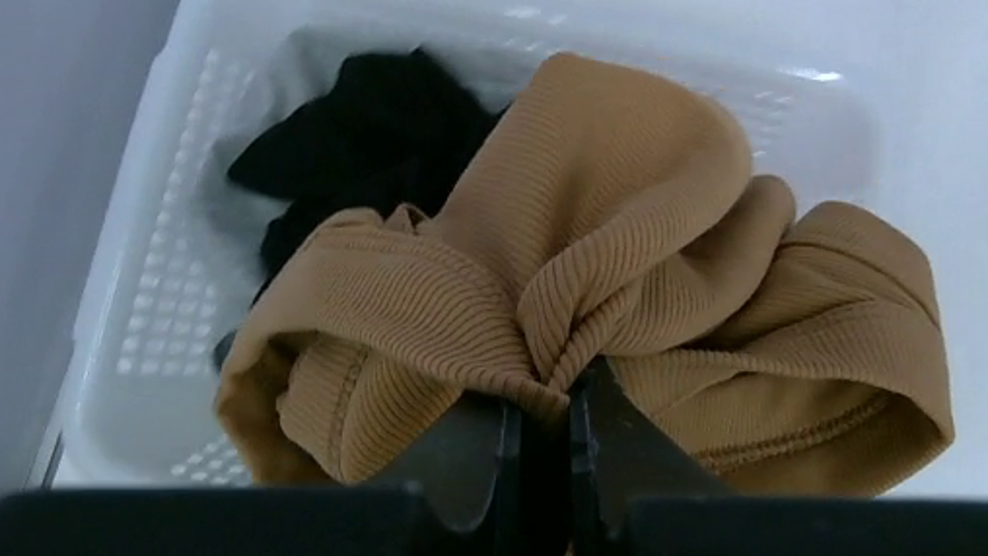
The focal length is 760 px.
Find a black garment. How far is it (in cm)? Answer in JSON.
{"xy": [393, 135], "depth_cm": 32.6}
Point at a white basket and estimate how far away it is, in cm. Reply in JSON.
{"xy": [267, 24], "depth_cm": 39.2}
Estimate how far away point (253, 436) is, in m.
0.160
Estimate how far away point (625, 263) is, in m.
0.125
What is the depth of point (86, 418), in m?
0.341
